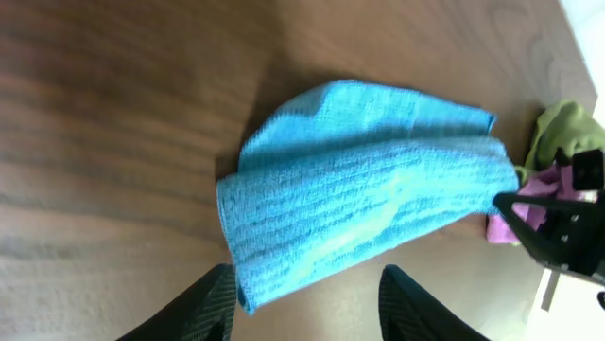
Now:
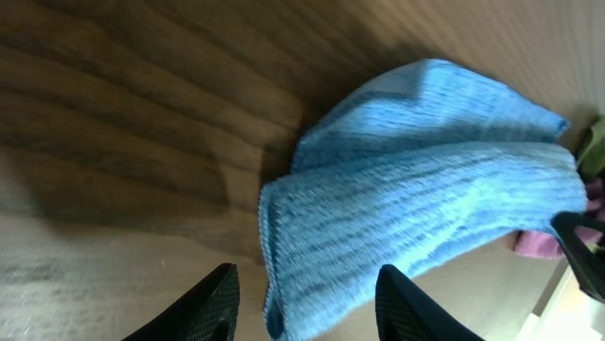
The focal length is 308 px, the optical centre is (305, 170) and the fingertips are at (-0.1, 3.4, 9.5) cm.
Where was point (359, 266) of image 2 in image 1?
[295, 237]
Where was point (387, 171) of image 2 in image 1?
[312, 165]
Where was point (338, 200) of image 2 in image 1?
[271, 187]
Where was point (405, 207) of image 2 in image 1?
[330, 191]
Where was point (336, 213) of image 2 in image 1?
[270, 196]
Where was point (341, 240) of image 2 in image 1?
[277, 218]
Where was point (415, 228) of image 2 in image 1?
[344, 208]
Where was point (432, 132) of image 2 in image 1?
[358, 134]
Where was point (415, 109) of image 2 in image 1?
[336, 119]
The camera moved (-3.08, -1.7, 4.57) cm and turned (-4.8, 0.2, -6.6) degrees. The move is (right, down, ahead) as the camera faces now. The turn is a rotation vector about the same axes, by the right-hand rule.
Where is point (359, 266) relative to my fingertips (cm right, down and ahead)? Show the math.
In image 1: (295, 237)
Lens distortion: small
With the camera's turn undone = (295, 237) rotated by (4.8, -0.2, 6.6) degrees = (288, 209)
Disparity in x = 288 - 359 = -71 px
Pixels from centre = 288 - 305 = -17 px
Depth = (focal length * move right - pixels from centre * move ahead) / disparity = (308 * (-3.08) - (-17) * 4.57) / (-71) = (-948.64 - (-77.69)) / (-71) = -870.95 / (-71) = 12.3 cm
Right of the camera = (x - centre x) * depth / focal length = (359 - 305) * 12.3 / 308 = 2.2 cm
Down from the camera = (y - centre y) * depth / focal length = (266 - 170) * 12.3 / 308 = 3.8 cm
Offset = (right, down, depth) - fingertips = (2.2, 3.8, 12.3) - (-0.1, 3.4, 9.5) = (2.3, 0.4, 2.8) cm
Between the fingers? no
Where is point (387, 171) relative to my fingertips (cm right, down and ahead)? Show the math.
In image 1: (312, 165)
Lens distortion: small
With the camera's turn undone = (312, 165) rotated by (4.8, -0.2, 6.6) degrees = (313, 140)
Disparity in x = 313 - 387 = -74 px
Pixels from centre = 313 - 305 = 8 px
Depth = (focal length * move right - pixels from centre * move ahead) / disparity = (308 * (-3.08) - 8 * 4.57) / (-74) = (-948.64 - 36.56) / (-74) = -985.2 / (-74) = 13.3 cm
Right of the camera = (x - centre x) * depth / focal length = (387 - 305) * 13.3 / 308 = 3.5 cm
Down from the camera = (y - centre y) * depth / focal length = (171 - 170) * 13.3 / 308 = 0.0 cm
Offset = (right, down, depth) - fingertips = (3.5, 0.0, 13.3) - (-0.1, 3.4, 9.5) = (3.6, -3.4, 3.8) cm
Between the fingers? no
